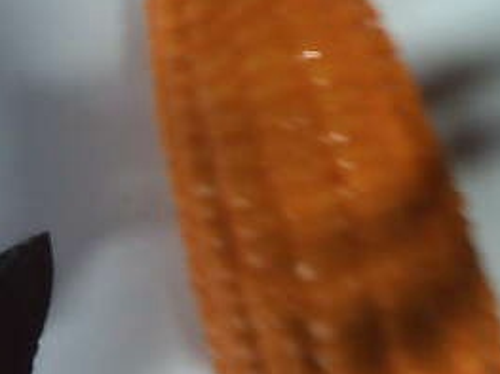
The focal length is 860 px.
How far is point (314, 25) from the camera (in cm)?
14.8
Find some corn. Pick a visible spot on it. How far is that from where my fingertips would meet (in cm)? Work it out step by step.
Where the fingertips would meet: pixel (346, 260), depth ≈ 13.3 cm
Corn: pixel (356, 336), depth ≈ 13.3 cm
Ahead = object depth - fingertip depth = 13.3 - 13.3 = 0.0 cm
Right of the fingertips ≈ 0.2 cm
Down from the fingertips ≈ 1.2 cm
Total distance = √(ahead² + right² + down²) = √(0.0² + 0.2² + 1.2²) = 1.2 cm
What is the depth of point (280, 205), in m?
0.139
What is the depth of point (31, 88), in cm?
18.4
